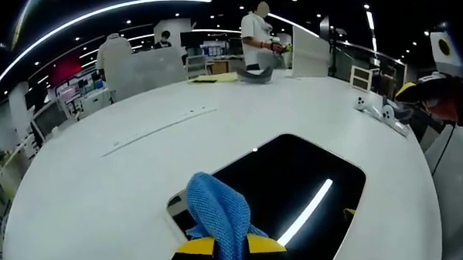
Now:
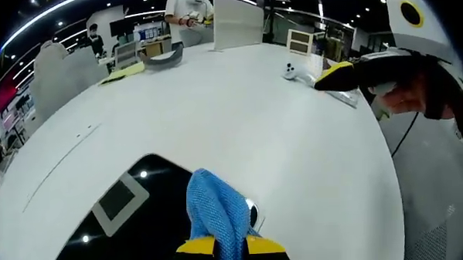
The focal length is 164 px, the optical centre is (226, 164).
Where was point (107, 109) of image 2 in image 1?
[217, 100]
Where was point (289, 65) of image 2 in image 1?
[360, 98]
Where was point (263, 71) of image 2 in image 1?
[339, 101]
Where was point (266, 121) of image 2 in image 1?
[354, 133]
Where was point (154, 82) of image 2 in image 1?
[255, 91]
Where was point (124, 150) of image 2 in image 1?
[259, 128]
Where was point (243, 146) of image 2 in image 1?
[346, 143]
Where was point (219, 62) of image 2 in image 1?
[303, 87]
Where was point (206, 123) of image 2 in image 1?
[318, 126]
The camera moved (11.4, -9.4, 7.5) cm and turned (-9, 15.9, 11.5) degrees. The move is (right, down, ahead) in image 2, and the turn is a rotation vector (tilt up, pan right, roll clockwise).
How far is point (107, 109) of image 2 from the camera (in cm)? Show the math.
Match in image 1: (217, 100)
Lens distortion: too large to triangulate
Estimated depth ≈ 31.5 cm
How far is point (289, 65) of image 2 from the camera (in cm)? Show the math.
Match in image 1: (360, 98)
Lens distortion: too large to triangulate
Estimated depth ≈ 39.6 cm
